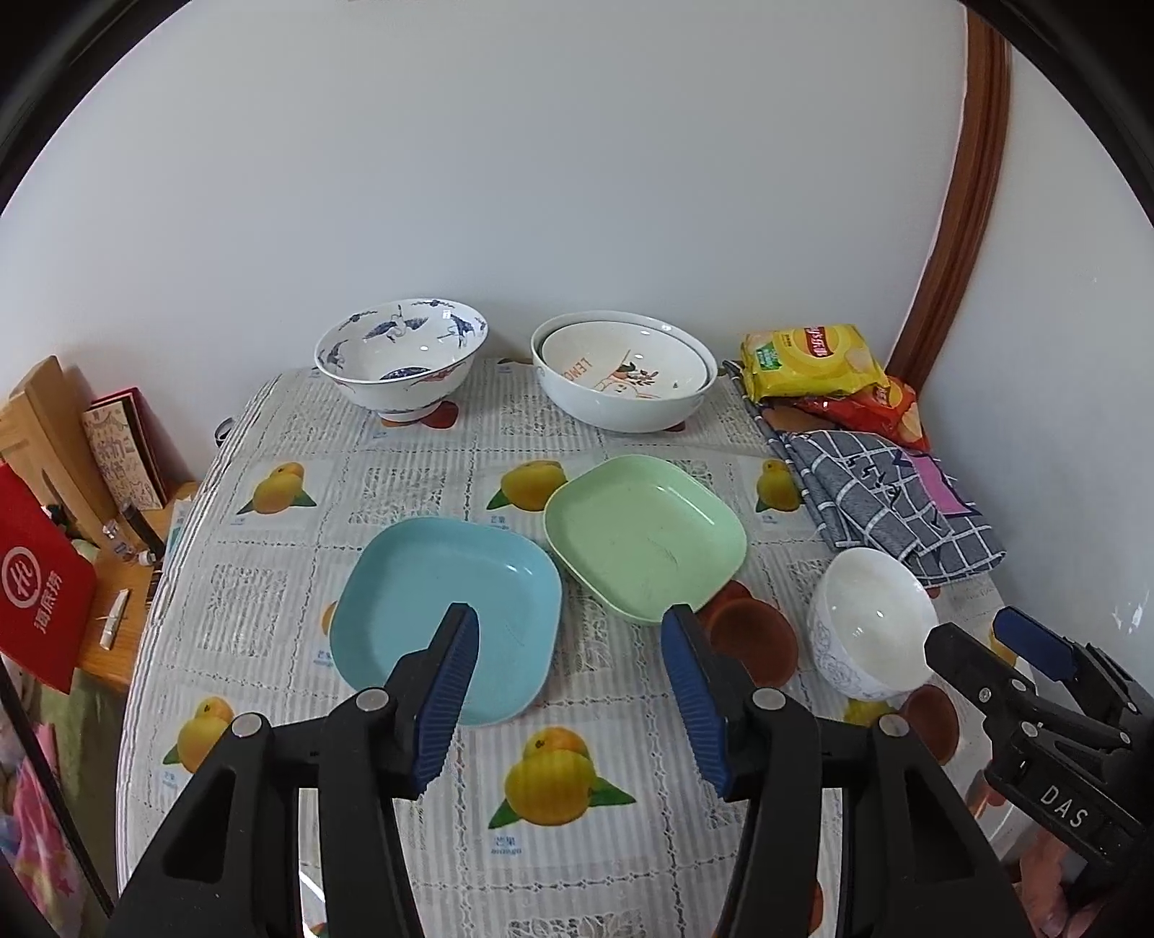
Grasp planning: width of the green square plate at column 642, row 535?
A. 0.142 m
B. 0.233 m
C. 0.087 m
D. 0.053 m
A
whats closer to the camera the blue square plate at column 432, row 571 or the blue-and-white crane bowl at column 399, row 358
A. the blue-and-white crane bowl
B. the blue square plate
B
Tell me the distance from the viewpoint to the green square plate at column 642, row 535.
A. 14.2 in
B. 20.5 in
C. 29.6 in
A
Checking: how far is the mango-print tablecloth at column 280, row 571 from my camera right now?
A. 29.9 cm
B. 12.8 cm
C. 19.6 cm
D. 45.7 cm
A
